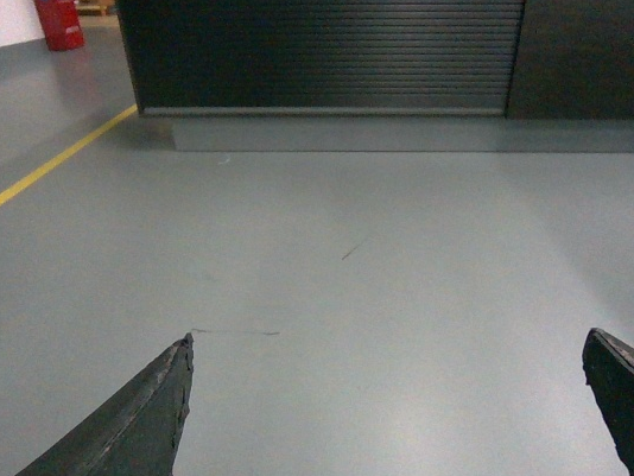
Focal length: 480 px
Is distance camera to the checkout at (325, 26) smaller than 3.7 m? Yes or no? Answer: yes
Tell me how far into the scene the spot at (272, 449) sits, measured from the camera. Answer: 0.75 m
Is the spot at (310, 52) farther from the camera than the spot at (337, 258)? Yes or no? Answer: yes
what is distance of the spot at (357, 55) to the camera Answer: 1.61 m
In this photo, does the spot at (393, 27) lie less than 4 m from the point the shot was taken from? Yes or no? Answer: yes
